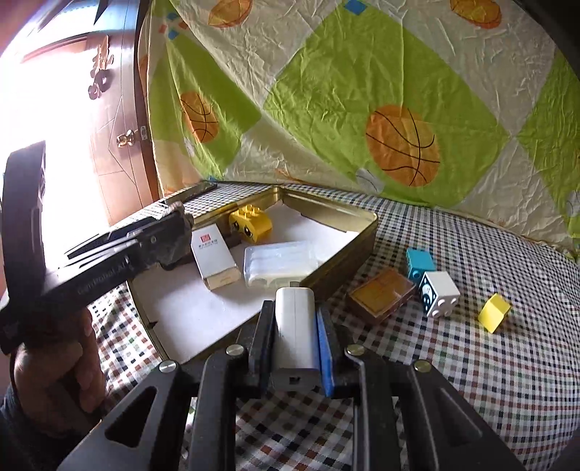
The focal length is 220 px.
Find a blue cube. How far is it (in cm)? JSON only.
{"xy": [420, 262], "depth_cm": 22.5}
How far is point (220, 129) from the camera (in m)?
0.51
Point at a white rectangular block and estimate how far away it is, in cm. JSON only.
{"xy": [295, 333], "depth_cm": 9.2}
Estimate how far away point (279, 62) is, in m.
0.35
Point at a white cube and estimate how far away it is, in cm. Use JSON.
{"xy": [439, 294], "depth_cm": 18.1}
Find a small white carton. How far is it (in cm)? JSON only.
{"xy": [215, 255], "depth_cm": 24.0}
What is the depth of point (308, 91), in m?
0.37
